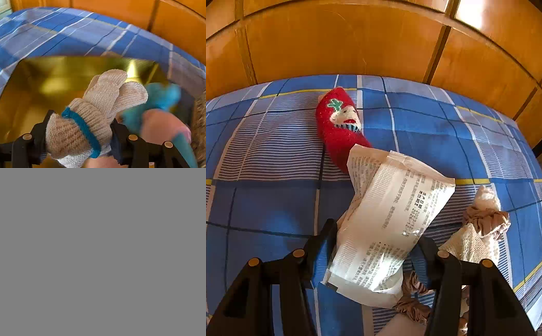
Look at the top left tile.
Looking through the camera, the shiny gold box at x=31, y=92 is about 214 mm away.
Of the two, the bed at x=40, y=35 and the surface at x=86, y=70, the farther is the bed at x=40, y=35.
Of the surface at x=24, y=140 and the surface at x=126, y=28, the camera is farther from the surface at x=126, y=28.
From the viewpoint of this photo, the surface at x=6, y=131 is 145 mm away.
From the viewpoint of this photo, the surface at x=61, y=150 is 76 mm away.
